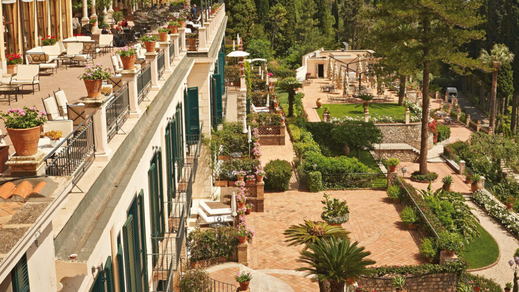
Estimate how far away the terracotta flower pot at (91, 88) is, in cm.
871.1
